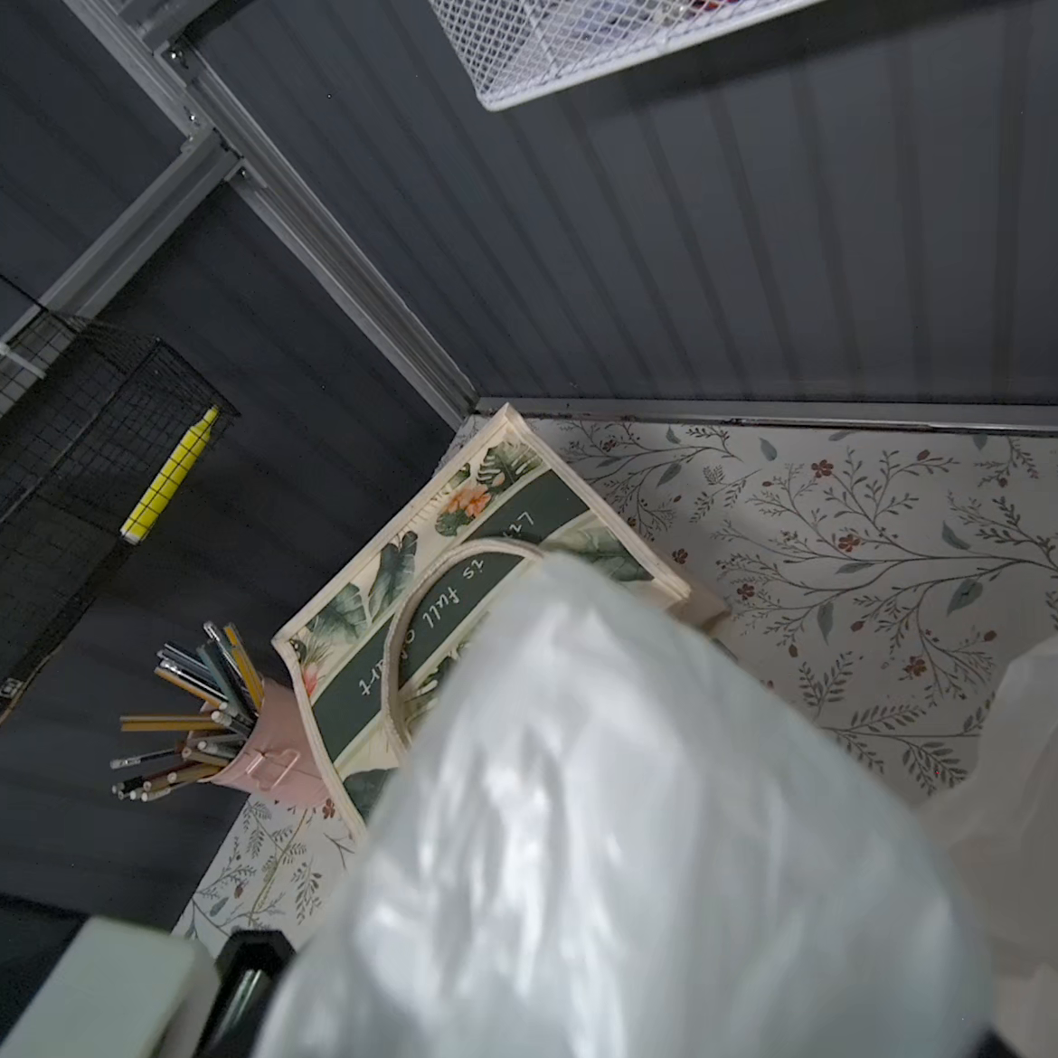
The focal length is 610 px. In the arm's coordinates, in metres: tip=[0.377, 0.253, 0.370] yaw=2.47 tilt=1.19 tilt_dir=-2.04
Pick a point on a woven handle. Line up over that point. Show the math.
Woven handle: pixel (472, 548)
Where the gripper would land: (876, 998)
Error right in the picture ≈ -0.225 m
Error up in the picture ≈ 0.278 m
Picture right, in the arm's axes = (cos(yaw), sin(yaw)) = (cos(2.47), sin(2.47)) = (-0.783, 0.622)
Picture up, in the arm's axes = (-sin(yaw), cos(yaw)) = (-0.622, -0.783)
Move = error right × picture right + error up × picture up = -0.225 × (-0.783, 0.622) + 0.278 × (-0.622, -0.783) = (0.003, -0.358) m
New position = tip + move = (0.377, 0.253) + (0.003, -0.358) = (0.380, -0.105) m
Distance to move = √(0.003² + (-0.358)²) = 0.358 m
Already lined up (within 0.02 m)? 0.358 ≥ 0.02, so no
